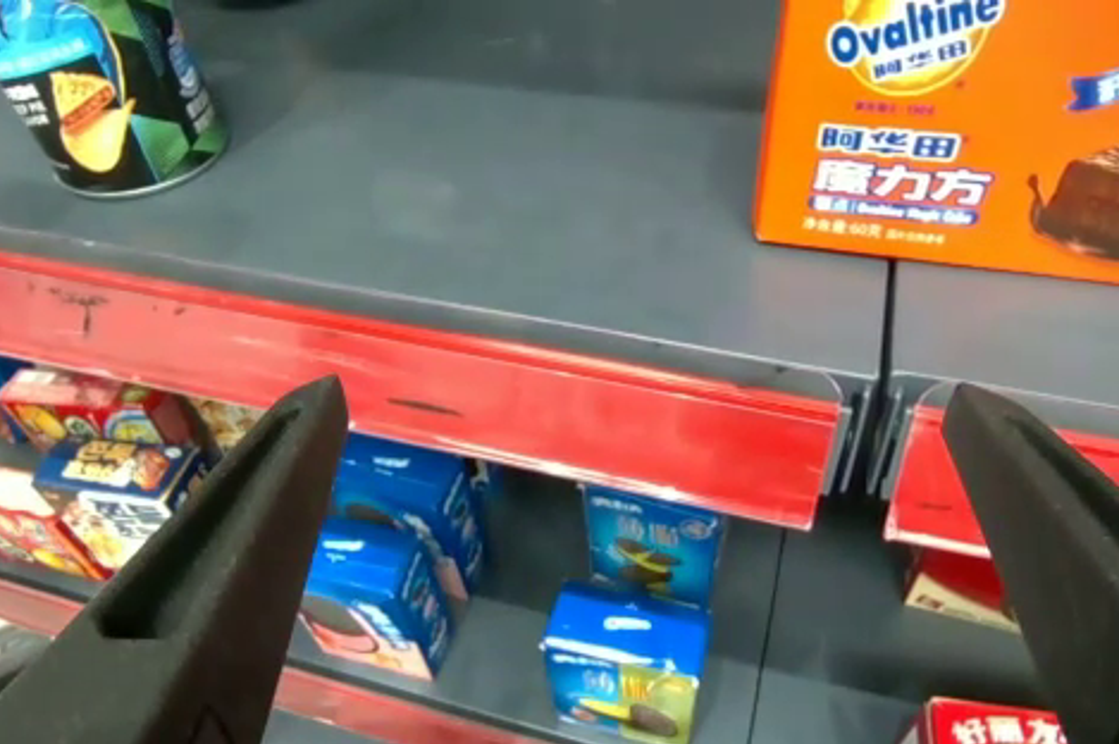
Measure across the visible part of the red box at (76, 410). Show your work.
True size ≈ 15.7 cm
Edges: (5, 410), (184, 410)
Size in pixels = 184 - 5 = 179 px
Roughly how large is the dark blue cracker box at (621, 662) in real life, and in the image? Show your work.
True size ≈ 9.8 cm
Edges: (542, 645), (698, 680)
Size in pixels = √((698 - 542)² + (680 - 645)²) = 160 px
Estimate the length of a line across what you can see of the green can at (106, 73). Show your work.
True size ≈ 6.4 cm
Edges: (14, 111), (185, 42)
Size in pixels = √((185 - 14)² + (111 - 42)²) = 184 px
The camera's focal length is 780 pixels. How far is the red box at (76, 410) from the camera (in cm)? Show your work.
Distance from the camera = focal length · true size / size in pixels = 780 · 15.7 / 179 = 68.4 cm
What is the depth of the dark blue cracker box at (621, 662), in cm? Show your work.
Distance from the camera = focal length · true size / size in pixels = 780 · 9.8 / 160 = 47.8 cm
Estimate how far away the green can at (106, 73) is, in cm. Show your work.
Distance from the camera = focal length · true size / size in pixels = 780 · 6.4 / 184 = 27.1 cm
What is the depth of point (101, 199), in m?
0.30
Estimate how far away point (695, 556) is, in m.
0.57
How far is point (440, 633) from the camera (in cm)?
59.9
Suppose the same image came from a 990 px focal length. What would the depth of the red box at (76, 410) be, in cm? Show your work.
Distance from the camera = focal length · true size / size in pixels = 990 · 15.7 / 179 = 86.8 cm
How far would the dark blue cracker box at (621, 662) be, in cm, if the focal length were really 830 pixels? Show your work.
Distance from the camera = focal length · true size / size in pixels = 830 · 9.8 / 160 = 50.8 cm
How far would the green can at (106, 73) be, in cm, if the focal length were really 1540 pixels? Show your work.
Distance from the camera = focal length · true size / size in pixels = 1540 · 6.4 / 184 = 53.6 cm
